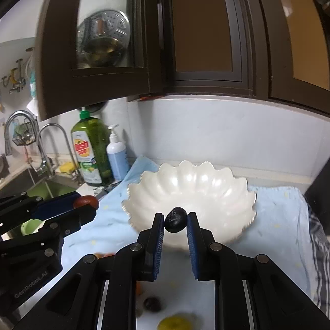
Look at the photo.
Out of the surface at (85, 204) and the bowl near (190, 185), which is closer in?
surface at (85, 204)

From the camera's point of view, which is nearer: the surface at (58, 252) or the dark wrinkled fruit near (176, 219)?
surface at (58, 252)

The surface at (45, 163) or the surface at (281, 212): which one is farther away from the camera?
surface at (45, 163)

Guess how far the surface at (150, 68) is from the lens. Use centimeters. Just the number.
36.3

